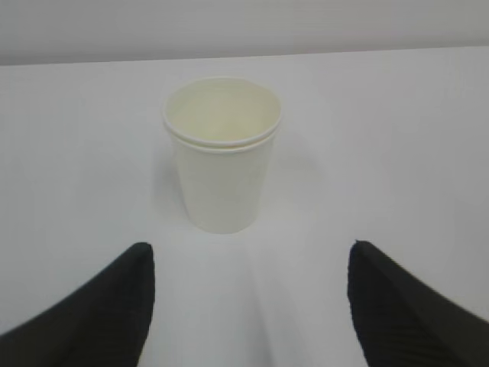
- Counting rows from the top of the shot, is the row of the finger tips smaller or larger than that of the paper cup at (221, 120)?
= larger
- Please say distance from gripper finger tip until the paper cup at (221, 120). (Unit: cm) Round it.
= 16
